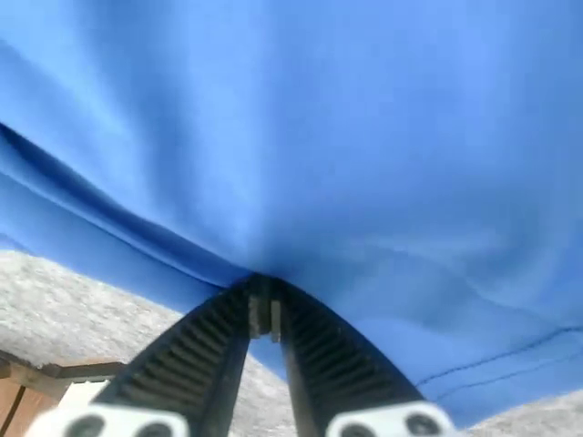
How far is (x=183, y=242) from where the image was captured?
12.3 cm

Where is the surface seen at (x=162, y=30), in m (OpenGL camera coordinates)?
(-0.026, 0.035, -0.078)

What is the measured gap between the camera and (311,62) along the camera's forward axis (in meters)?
0.075

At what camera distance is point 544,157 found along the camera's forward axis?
0.078 metres

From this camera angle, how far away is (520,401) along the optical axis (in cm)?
13.4

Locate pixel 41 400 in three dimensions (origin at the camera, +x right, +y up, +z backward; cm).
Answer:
(-15.9, -11.1, -25.1)

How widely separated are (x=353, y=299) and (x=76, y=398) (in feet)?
0.551

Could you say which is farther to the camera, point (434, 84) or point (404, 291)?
point (404, 291)

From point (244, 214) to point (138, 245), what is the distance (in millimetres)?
42

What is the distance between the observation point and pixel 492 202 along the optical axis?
88mm

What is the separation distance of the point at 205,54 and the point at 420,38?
39 millimetres

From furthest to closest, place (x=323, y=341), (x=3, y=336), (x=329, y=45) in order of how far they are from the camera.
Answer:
1. (x=3, y=336)
2. (x=323, y=341)
3. (x=329, y=45)

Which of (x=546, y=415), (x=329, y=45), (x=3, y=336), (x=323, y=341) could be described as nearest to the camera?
(x=329, y=45)

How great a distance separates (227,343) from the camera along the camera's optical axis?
3.88 inches

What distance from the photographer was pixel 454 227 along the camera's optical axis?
9.6 centimetres

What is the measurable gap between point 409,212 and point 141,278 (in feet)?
0.279

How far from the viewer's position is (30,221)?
122mm

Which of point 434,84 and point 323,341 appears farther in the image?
point 323,341

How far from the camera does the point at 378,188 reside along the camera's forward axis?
0.305 ft

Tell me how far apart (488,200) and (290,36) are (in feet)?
0.174

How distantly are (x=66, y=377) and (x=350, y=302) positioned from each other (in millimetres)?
173

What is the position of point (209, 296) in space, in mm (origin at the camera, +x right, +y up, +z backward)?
(-29, -25, -131)

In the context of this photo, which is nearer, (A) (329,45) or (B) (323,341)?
(A) (329,45)
